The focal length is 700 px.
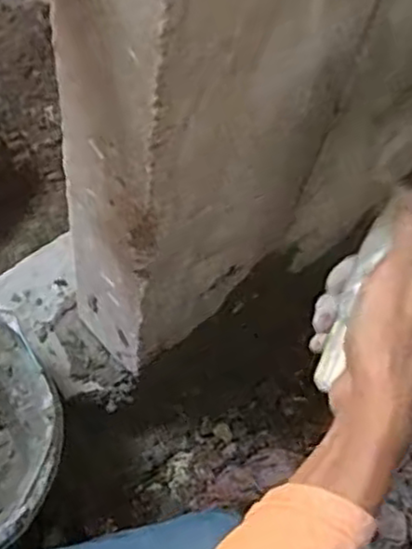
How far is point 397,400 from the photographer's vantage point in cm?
40.5

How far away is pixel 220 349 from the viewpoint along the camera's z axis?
0.85 meters

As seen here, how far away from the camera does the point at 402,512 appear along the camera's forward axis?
75.8 cm

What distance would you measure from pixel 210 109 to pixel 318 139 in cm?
20.4

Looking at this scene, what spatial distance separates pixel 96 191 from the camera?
1.748 feet

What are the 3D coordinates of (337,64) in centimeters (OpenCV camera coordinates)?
(8.9, -14.3, 54.8)

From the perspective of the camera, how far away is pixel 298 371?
2.751 ft

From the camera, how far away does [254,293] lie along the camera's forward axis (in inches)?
33.68

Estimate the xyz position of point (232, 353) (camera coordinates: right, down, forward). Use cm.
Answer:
(2.9, 9.6, 84.6)

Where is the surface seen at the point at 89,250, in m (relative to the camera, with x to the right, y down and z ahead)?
(-0.101, -0.018, 0.607)

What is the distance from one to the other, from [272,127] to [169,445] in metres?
0.41

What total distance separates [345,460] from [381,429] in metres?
0.03

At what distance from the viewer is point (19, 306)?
788 millimetres

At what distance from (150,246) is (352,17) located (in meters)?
0.20

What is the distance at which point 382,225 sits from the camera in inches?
19.11

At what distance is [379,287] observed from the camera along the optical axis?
17.06 inches
